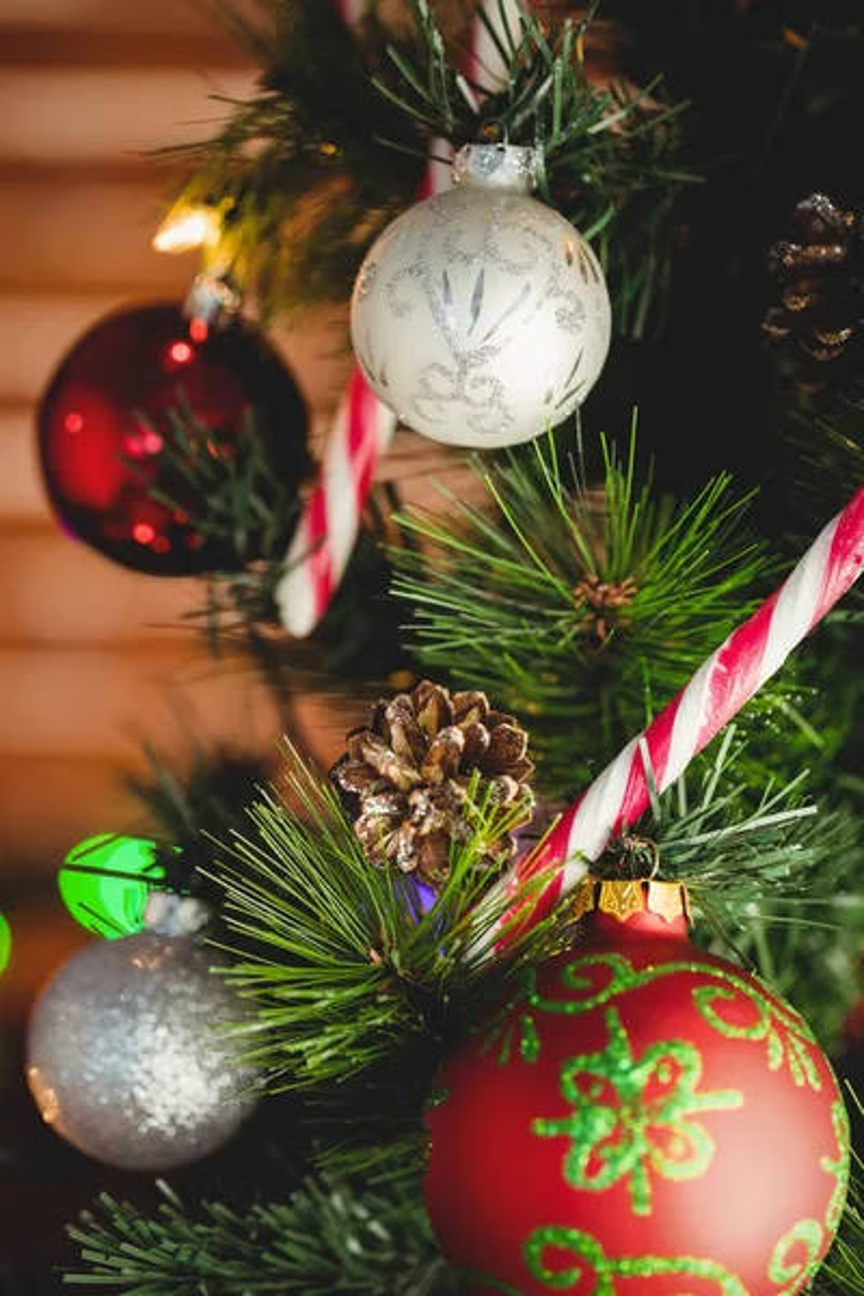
[request] Is the white christmas ornament near <482, 309>'s width under 2 inches?
a. Yes
b. No
[reply] b. No
[request] Is the brown pine cone near <433, 778>'s width under 0.8 inches?
a. Yes
b. No
[reply] b. No
[request] Estimate the distance between the camera and the brown pine cone near <433, 778>.
a. 5.7 inches
b. 18.8 inches
c. 10.3 inches
d. 3.1 inches
[reply] b. 18.8 inches
[request] I want to know how far the ornament metal cap near <631, 897> is from the camera.
a. 17.7 inches
b. 26.3 inches
[reply] a. 17.7 inches
[request] Need to know how long the ornament metal cap near <631, 897> is before moving on.
a. 0.9 inches
b. 2.0 inches
[reply] a. 0.9 inches
[request] Can you tell how far the white christmas ornament near <482, 309> is from the camera?
a. 39.2 inches
b. 18.1 inches
[reply] b. 18.1 inches
[request] What's the straight distance from the brown pine cone near <433, 778> over to the ornament metal cap near <631, 897>?
a. 2.1 inches
b. 3.5 inches
c. 5.6 inches
[reply] a. 2.1 inches
